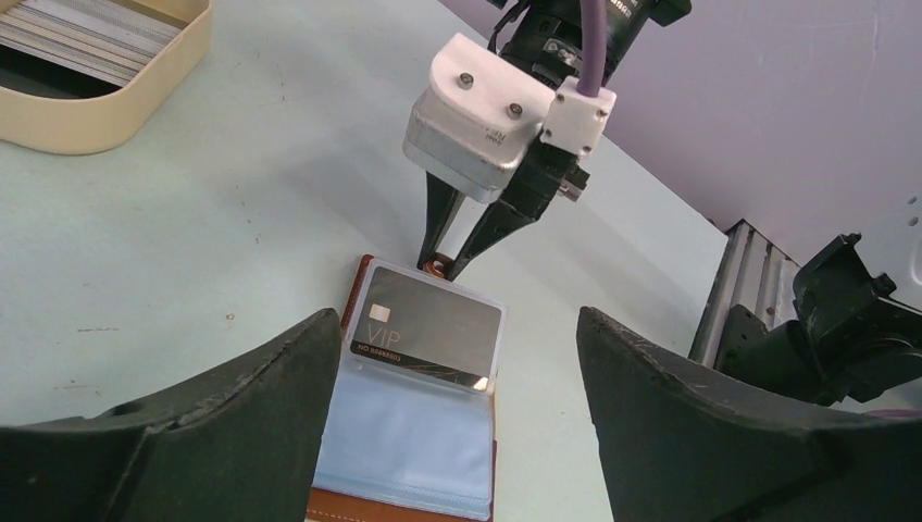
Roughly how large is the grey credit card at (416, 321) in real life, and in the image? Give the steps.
True span: about 9.3 cm
Edge pixels: (355, 303), (497, 346)
Span in the image = sqrt((497 - 355)^2 + (346 - 303)^2) = 148 px
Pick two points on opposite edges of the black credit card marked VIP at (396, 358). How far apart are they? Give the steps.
True span: about 7.7 cm
Edge pixels: (352, 345), (477, 382)
Span in the image = sqrt((477 - 352)^2 + (382 - 345)^2) = 130 px
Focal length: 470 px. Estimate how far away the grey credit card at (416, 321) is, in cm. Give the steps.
Distance = focal length * true span / span in the image = 470 * 9.3 / 148 = 29.5 cm
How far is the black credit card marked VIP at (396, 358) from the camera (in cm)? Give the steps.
Distance = focal length * true span / span in the image = 470 * 7.7 / 130 = 27.8 cm
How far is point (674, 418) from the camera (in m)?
0.081
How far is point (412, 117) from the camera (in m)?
0.163
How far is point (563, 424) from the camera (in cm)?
30.3
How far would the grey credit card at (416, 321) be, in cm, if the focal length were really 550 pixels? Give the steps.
Distance = focal length * true span / span in the image = 550 * 9.3 / 148 = 34.6 cm
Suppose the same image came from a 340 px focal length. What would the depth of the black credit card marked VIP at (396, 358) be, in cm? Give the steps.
Distance = focal length * true span / span in the image = 340 * 7.7 / 130 = 20.1 cm
